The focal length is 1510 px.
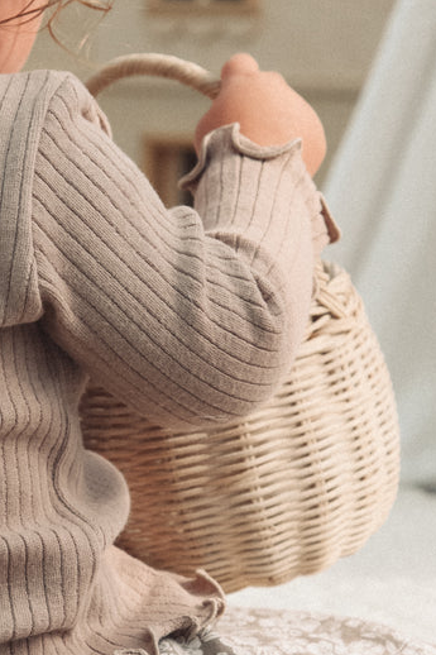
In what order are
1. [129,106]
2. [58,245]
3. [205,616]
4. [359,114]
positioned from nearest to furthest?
[58,245] → [205,616] → [359,114] → [129,106]

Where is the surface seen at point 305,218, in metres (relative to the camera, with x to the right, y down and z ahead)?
(0.05, -0.06, 0.88)

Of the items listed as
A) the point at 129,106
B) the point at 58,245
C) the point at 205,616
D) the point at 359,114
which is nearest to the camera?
the point at 58,245

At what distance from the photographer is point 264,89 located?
92cm

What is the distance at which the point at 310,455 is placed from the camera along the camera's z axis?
3.08 ft

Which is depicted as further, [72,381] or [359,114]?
[359,114]

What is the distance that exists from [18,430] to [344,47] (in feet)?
20.0

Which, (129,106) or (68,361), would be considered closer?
(68,361)

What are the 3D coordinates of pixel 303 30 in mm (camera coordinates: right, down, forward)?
(367, -1273, 6704)

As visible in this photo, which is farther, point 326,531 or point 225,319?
point 326,531

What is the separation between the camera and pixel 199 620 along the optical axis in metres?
0.86

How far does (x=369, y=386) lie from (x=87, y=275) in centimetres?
31

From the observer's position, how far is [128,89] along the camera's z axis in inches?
269

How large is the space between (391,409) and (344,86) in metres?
5.75

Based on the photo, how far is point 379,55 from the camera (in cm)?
226

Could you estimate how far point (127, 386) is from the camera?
78cm

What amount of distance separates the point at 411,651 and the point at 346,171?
1.39m

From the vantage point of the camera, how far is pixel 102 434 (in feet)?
3.01

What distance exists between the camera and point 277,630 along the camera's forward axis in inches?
36.0

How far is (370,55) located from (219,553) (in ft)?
19.5

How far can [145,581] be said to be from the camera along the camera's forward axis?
0.90 m

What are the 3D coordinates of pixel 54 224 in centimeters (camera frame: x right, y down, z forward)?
(-8, -5, 73)

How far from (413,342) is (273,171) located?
138cm
